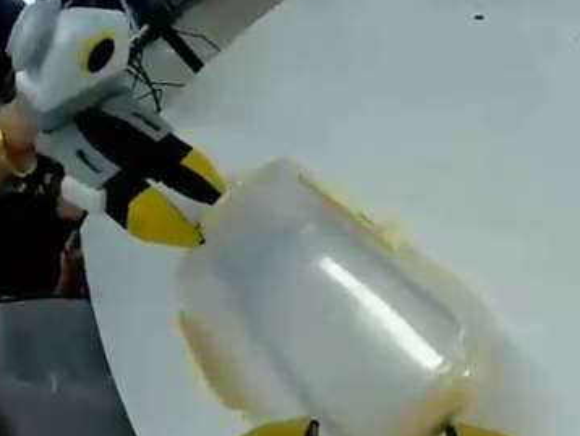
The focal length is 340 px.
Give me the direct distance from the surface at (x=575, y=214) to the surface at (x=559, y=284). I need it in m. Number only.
0.051
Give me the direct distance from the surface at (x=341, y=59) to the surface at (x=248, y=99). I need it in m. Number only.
0.134
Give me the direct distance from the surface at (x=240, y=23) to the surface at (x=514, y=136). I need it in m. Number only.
3.416
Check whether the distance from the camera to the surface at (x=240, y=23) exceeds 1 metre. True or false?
True
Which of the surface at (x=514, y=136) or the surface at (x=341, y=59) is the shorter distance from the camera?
surface at (x=514, y=136)
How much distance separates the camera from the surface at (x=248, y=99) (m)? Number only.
0.442
